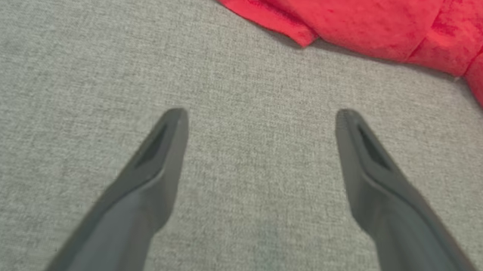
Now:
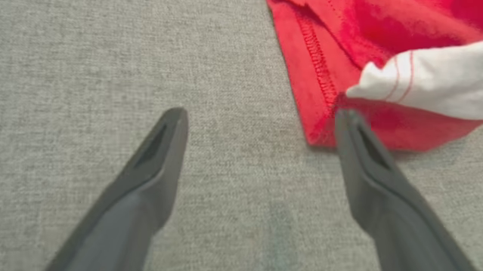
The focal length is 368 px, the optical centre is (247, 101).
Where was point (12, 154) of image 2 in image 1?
[255, 94]
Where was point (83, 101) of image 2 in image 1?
[294, 70]
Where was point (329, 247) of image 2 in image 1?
[468, 205]
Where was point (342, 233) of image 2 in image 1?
[478, 198]
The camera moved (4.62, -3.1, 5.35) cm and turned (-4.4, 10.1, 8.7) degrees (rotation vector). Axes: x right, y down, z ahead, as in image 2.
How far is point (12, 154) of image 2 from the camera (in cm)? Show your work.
Match in image 1: (255, 94)
Lens distortion: small
With the camera's turn undone = (255, 94) rotated by (4.4, -10.1, -8.7) degrees = (186, 69)
Shift in x = 186 - 12 = 174 px
Pixels from centre = 186 - 247 = -61 px
Depth = (focal length × move right - pixels from centre × move ahead) / shift = (368 × 4.62 - (-61) × 5.35) / 174 = (1700.16 - (-326.35)) / 174 = 2026.51 / 174 = 11.6 cm
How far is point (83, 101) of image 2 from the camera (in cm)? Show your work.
Match in image 1: (294, 70)
Lens distortion: small
With the camera's turn undone = (294, 70) rotated by (4.4, -10.1, -8.7) degrees = (222, 40)
Shift in x = 222 - 83 = 139 px
Pixels from centre = 222 - 247 = -25 px
Depth = (focal length × move right - pixels from centre × move ahead) / shift = (368 × 4.62 - (-25) × 5.35) / 139 = (1700.16 - (-133.75)) / 139 = 1833.91 / 139 = 13.2 cm
